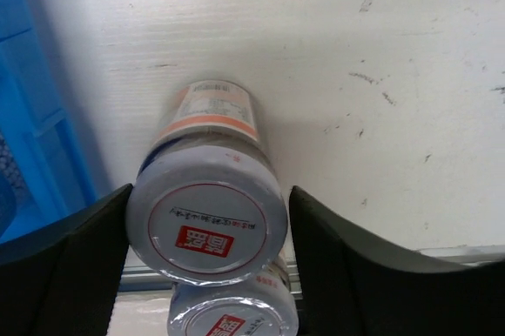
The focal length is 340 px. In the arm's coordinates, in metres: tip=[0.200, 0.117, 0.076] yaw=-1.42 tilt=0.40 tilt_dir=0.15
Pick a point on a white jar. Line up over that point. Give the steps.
White jar: at (206, 220)
Going straight down, the gripper lands at: (212, 193)
Offset right in the image ≈ -0.001 m
Offset up in the image ≈ 0.006 m (measured parallel to the ground, though from here the point appears below the landing spot)
Image right, in the arm's axes = (cos(yaw), sin(yaw)) = (cos(-1.42), sin(-1.42)) = (0.150, -0.989)
Image up, in the arm's axes = (-sin(yaw), cos(yaw)) = (0.989, 0.150)
Move = offset right × image right + offset up × image up = -0.001 × (0.150, -0.989) + 0.006 × (0.989, 0.150) = (0.006, 0.002) m
Goal = tip + move = (0.200, 0.117) + (0.006, 0.002) = (0.206, 0.119) m
Length of the move = √(0.006² + 0.002²) = 0.006 m
Already lined up (within 0.02 m)? 0.006 < 0.02, so yes
